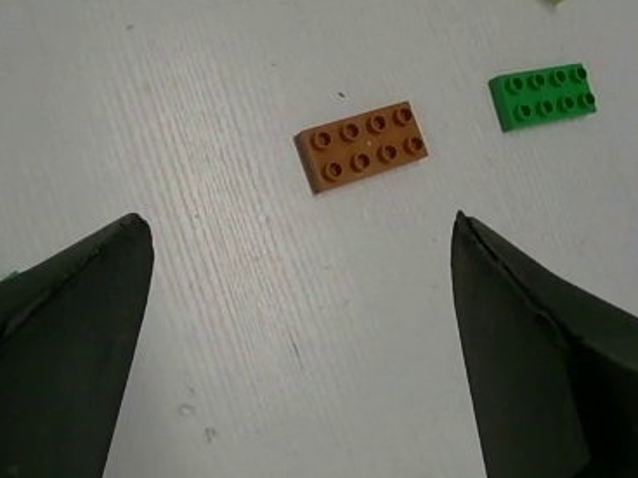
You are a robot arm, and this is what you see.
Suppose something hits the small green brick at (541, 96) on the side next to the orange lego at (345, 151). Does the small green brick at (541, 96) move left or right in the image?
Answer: right
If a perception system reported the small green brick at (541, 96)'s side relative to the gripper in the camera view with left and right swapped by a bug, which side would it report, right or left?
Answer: left
